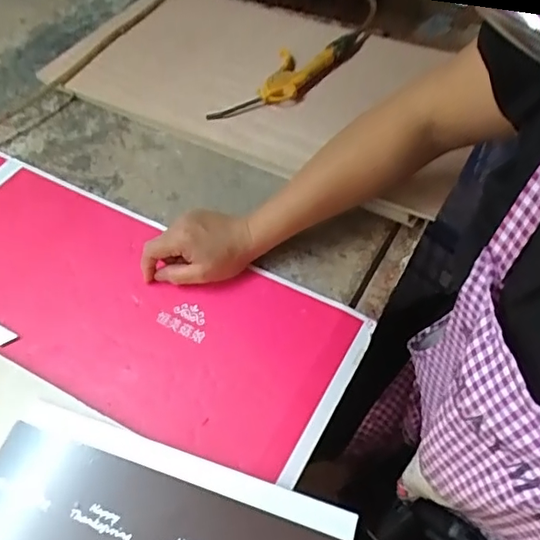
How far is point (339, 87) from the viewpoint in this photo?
2.450ft

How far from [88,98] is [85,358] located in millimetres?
538

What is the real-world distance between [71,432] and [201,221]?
0.795 feet

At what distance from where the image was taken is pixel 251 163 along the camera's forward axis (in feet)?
2.359

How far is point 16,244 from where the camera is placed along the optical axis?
0.644m

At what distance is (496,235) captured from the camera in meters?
0.325

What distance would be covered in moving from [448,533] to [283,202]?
36.9cm

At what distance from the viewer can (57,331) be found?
54.9 centimetres

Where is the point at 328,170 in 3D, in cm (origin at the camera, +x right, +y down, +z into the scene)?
(6.0, -10.1, 51.7)

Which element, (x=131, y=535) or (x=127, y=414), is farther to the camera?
(x=127, y=414)

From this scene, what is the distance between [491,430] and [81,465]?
0.332 m

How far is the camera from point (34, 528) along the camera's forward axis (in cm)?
41.3

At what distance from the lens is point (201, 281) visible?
0.552 m

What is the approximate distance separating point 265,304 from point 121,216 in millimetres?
240

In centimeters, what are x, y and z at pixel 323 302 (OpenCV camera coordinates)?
(5.7, 3.5, 54.2)

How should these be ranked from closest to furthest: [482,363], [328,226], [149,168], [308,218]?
[482,363]
[308,218]
[328,226]
[149,168]

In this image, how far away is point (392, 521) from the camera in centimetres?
51.4

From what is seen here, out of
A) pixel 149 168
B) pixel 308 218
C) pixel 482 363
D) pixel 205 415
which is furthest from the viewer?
pixel 149 168

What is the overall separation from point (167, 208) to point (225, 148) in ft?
0.396

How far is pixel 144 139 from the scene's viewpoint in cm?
78.2

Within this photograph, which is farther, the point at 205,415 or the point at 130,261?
the point at 130,261

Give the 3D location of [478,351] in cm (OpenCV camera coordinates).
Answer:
(13.5, 5.3, 32.8)

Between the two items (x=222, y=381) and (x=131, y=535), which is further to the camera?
(x=222, y=381)
